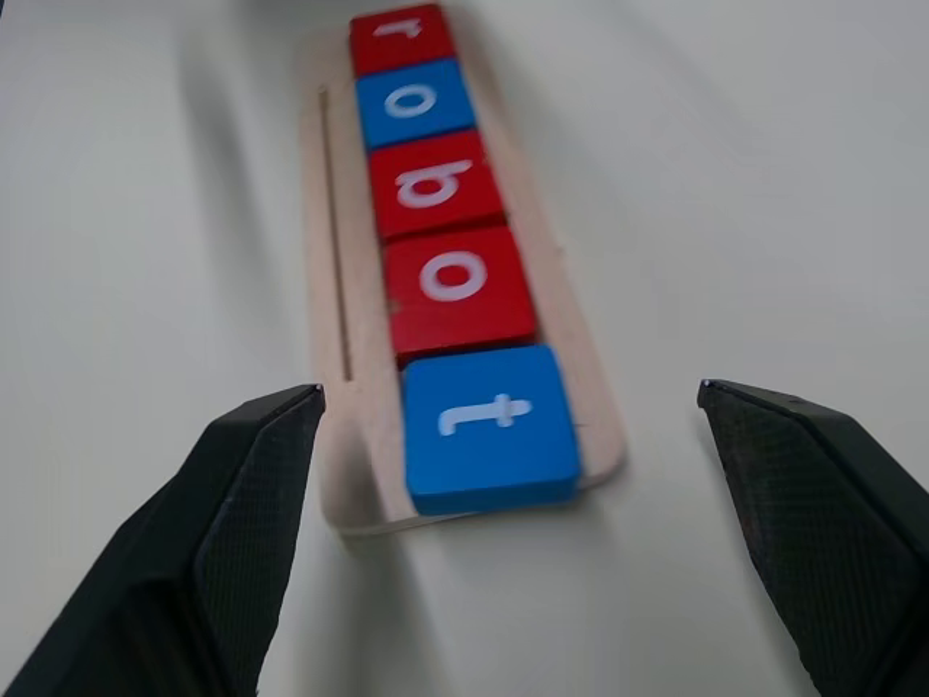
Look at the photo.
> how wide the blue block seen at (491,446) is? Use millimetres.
31 mm
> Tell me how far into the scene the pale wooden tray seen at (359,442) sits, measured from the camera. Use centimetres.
12.1 cm
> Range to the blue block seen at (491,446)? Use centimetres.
10.5 cm
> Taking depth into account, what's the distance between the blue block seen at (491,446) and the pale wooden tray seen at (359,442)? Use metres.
0.032 m
